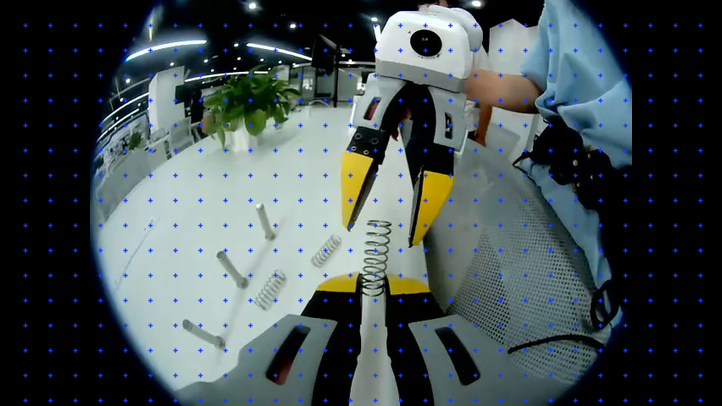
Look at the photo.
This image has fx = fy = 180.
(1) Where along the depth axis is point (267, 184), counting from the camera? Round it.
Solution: Around 14 inches
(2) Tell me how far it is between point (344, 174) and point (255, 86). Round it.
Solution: Around 21 inches
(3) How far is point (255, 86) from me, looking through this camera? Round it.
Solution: Around 16 inches
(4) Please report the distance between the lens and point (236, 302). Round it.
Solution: Around 6 inches
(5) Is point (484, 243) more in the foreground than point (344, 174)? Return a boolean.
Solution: False
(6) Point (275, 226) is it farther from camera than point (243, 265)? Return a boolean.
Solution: True
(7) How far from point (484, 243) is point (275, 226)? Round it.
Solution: Around 12 inches
